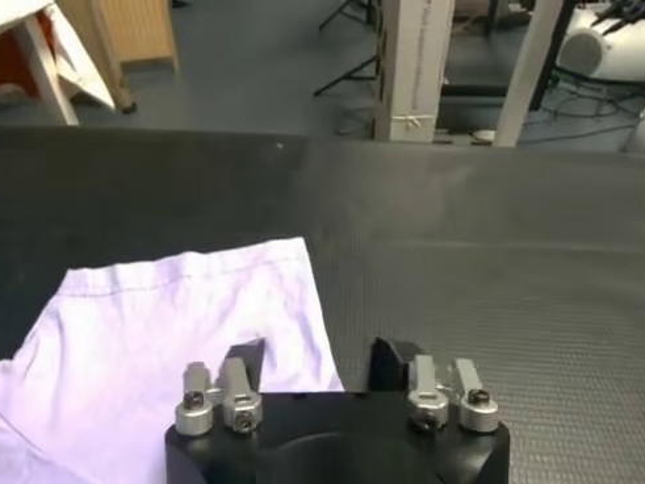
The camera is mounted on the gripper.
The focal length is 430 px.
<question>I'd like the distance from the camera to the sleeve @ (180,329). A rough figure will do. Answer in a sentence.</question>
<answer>Measured from the camera, the sleeve @ (180,329) is 23 cm away.</answer>
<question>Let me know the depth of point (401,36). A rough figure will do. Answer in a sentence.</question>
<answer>Point (401,36) has a depth from the camera of 97 cm.</answer>
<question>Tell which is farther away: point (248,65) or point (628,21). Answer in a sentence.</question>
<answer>For point (248,65) versus point (628,21), the deeper object is point (248,65).</answer>
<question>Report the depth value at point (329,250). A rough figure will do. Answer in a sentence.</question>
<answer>Looking through the camera, point (329,250) is about 28 cm away.</answer>
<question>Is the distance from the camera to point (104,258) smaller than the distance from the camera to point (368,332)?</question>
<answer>no</answer>
